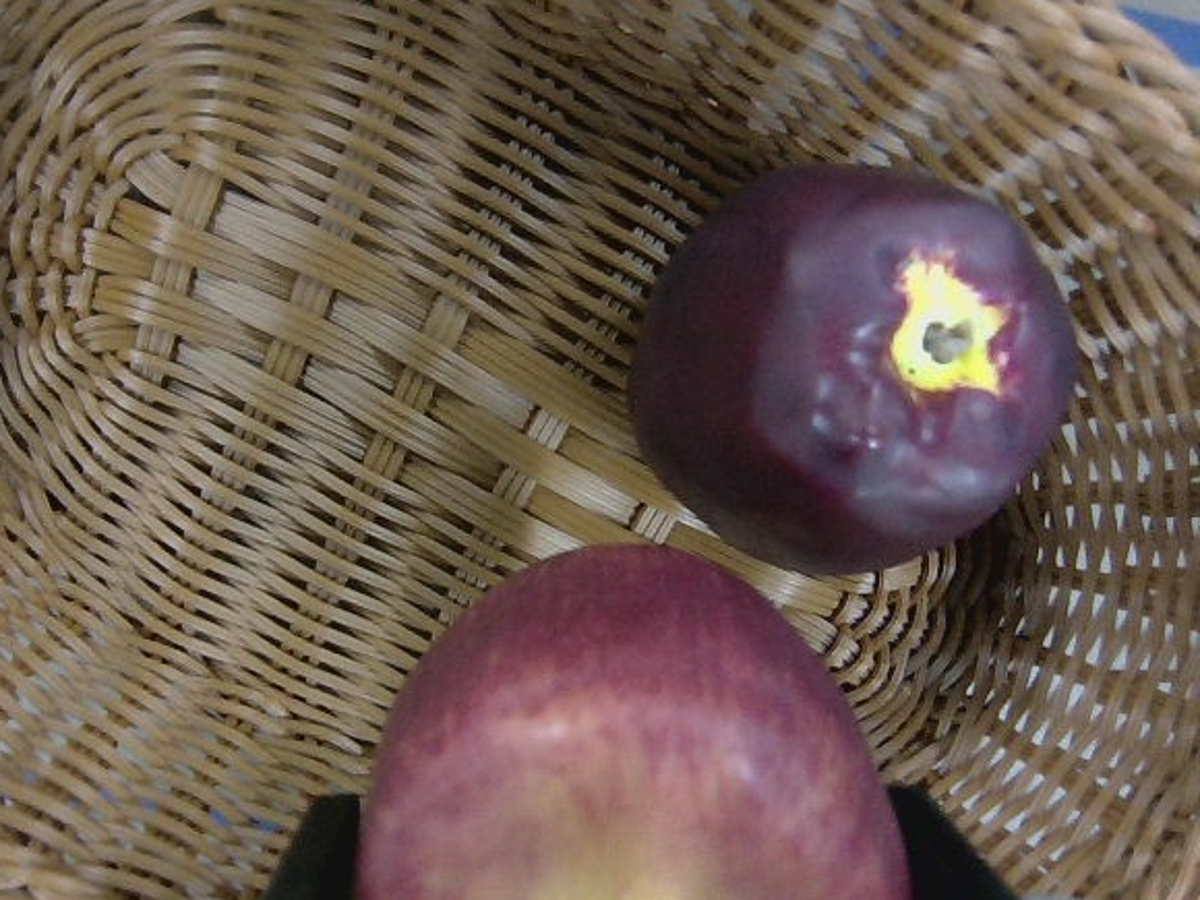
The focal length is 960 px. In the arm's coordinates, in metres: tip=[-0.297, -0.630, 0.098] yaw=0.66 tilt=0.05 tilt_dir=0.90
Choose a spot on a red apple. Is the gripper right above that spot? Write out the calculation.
Red apple: at (627, 781)
Where the gripper would land: (576, 676)
Error right in the image ≈ -0.002 m
Error up in the image ≈ 0.025 m (measured parallel to the ground, though from here the point appears below the landing spot)
Image right, in the arm's axes = (cos(yaw), sin(yaw)) = (cos(0.66), sin(0.66)) = (0.790, 0.613)
Image up, in the arm's axes = (-sin(yaw), cos(yaw)) = (-0.613, 0.790)
Move = error right × image right + error up × image up = -0.002 × (0.790, 0.613) + 0.025 × (-0.613, 0.790) = (-0.017, 0.019) m
New position = tip + move = (-0.297, -0.630) + (-0.017, 0.019) = (-0.314, -0.611) m
Length of the move = √((-0.017)² + 0.019²) = 0.025 m
Lined up (within 0.02 m)? 0.025 ≥ 0.02, so no
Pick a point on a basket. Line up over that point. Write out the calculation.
Basket: at (263, 274)
Where the gripper would land: (576, 676)
Error right in the image ≈ -0.070 m
Error up in the image ≈ 0.100 m
Image right, in the arm's axes = (cos(yaw), sin(yaw)) = (cos(0.66), sin(0.66)) = (0.790, 0.613)
Image up, in the arm's axes = (-sin(yaw), cos(yaw)) = (-0.613, 0.790)
Move = error right × image right + error up × image up = -0.070 × (0.790, 0.613) + 0.100 × (-0.613, 0.790) = (-0.117, 0.036) m
New position = tip + move = (-0.297, -0.630) + (-0.117, 0.036) = (-0.414, -0.594) m
Length of the move = √((-0.117)² + 0.036²) = 0.122 m
Lined up to begin with (within 0.02 m)? 0.122 ≥ 0.02, so no
